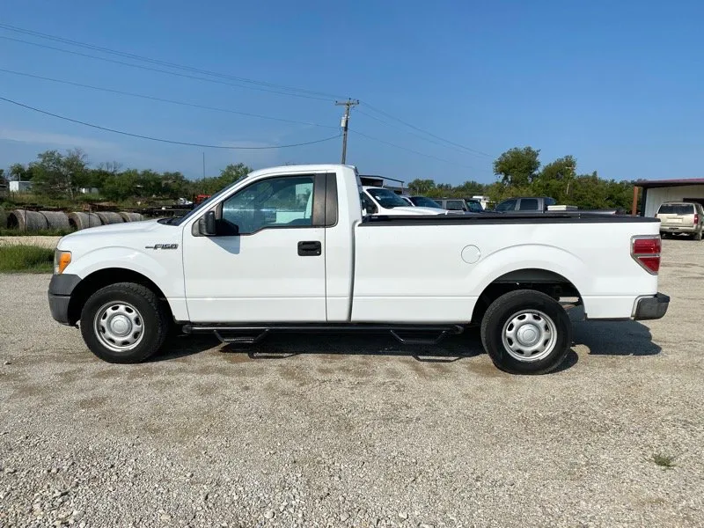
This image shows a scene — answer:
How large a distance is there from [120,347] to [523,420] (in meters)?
3.87

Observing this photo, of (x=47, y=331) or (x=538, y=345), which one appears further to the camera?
(x=47, y=331)

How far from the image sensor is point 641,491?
2.95 meters

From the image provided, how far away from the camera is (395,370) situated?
4.94 metres

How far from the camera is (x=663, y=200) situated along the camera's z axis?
34562 mm

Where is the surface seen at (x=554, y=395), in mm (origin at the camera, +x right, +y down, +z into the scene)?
(1768, 1147, 4348)

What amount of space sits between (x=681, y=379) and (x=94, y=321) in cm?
572

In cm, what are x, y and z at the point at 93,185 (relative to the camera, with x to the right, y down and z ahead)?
(-3340, -1018, 6450)

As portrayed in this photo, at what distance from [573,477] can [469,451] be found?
0.65 metres

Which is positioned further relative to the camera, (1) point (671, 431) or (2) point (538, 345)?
(2) point (538, 345)

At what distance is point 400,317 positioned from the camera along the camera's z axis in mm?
4836

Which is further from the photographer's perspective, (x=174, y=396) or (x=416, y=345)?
(x=416, y=345)

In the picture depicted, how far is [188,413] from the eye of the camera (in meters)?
3.99

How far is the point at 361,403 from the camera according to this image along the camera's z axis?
4.18 metres

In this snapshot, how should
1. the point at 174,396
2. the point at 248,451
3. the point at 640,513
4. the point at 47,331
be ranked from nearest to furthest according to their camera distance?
the point at 640,513 → the point at 248,451 → the point at 174,396 → the point at 47,331

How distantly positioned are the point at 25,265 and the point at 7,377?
8450 mm

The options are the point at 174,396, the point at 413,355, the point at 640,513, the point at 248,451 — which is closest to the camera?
the point at 640,513

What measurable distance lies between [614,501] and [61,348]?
557 centimetres

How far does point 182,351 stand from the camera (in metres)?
5.55

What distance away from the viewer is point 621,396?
4.34 m

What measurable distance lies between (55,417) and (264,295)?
77.1 inches

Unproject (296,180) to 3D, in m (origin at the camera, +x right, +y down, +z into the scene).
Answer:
(-0.55, -0.82, 4.94)

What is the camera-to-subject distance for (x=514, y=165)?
61219 mm
